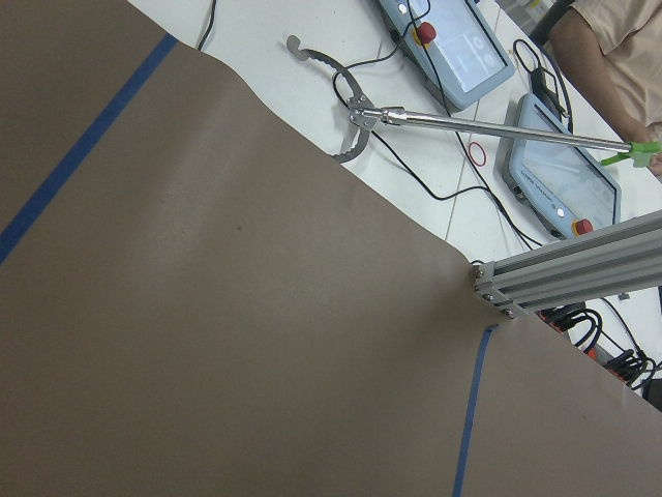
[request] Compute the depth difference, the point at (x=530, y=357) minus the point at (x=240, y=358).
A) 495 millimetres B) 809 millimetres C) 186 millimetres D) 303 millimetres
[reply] C
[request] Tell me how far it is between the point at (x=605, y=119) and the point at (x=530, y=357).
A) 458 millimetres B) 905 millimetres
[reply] B
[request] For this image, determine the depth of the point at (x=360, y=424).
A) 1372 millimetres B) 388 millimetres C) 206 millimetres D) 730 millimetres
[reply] B
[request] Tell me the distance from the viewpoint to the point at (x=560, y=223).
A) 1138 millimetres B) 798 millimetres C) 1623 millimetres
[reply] B
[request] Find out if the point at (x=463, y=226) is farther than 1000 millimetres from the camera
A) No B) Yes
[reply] A
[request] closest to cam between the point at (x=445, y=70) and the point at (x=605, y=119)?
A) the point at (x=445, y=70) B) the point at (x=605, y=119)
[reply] A
